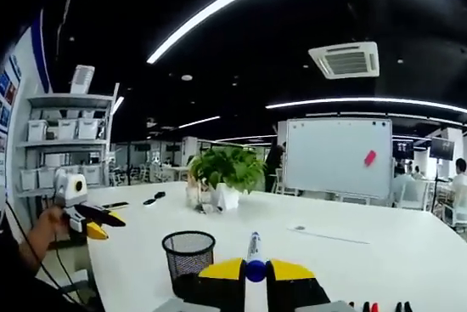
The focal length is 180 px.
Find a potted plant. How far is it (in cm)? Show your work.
Position in the image: (231, 171)
Opposite edges: (211, 148), (243, 191)
Apparent span = √((243 − 211)² + (191 − 148)²) = 54 px
Actual span ≈ 25.4 cm
Distance = focal length × actual span ÷ apparent span = 180 × 25.4 ÷ 54 = 84.7 cm
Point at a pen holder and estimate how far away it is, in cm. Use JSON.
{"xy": [186, 257], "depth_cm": 22.7}
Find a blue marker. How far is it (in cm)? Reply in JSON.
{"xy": [256, 269], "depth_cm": 10.7}
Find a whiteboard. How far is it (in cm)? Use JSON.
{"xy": [327, 150], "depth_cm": 131.5}
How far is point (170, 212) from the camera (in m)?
0.754
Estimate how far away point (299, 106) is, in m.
4.292
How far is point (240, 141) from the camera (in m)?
5.427
